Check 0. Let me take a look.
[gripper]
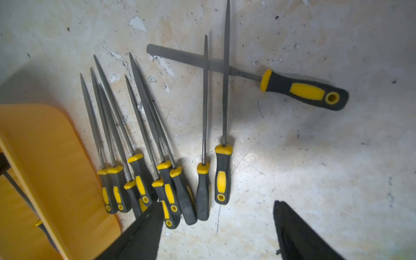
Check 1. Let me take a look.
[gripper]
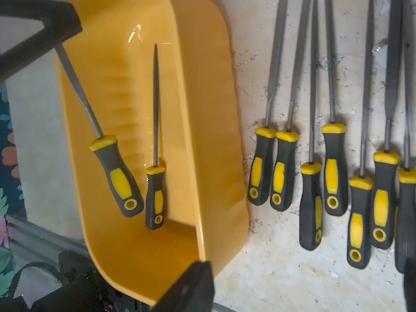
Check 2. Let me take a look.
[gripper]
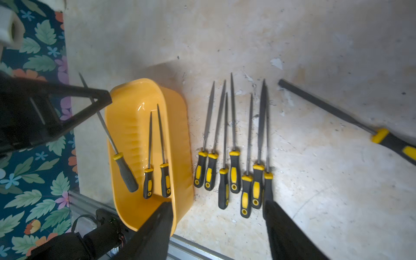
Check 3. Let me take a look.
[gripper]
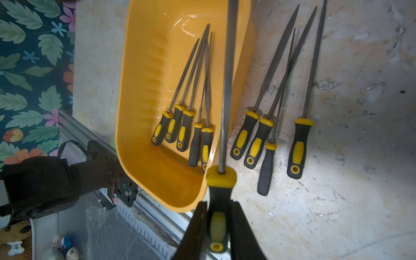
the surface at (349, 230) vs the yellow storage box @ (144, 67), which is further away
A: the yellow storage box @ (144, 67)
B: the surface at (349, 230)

A

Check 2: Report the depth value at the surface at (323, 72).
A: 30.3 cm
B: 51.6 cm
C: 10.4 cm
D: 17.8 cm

D

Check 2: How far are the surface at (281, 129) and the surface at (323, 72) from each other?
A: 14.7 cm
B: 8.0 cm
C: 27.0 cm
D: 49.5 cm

B

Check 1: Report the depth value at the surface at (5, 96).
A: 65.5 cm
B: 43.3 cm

A

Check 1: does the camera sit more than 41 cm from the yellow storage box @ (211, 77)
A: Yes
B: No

B

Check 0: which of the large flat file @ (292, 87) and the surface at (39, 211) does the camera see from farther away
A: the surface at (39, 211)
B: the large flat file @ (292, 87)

A

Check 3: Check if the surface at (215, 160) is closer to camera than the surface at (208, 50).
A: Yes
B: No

A

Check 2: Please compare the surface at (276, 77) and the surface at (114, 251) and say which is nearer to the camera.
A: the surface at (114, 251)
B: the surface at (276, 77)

B

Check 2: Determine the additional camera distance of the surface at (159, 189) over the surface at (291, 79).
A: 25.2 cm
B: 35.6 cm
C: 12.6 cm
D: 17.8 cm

C

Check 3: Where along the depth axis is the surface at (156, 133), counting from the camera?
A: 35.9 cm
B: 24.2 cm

B

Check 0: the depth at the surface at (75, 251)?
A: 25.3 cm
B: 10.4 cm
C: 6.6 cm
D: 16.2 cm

D

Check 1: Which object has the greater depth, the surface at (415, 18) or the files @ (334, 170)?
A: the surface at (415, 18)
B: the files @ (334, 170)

B

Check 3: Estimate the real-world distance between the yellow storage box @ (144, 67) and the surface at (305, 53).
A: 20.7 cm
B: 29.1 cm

A

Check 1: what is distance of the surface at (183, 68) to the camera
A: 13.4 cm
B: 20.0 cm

B

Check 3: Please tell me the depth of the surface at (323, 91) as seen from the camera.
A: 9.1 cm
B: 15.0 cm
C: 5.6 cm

B

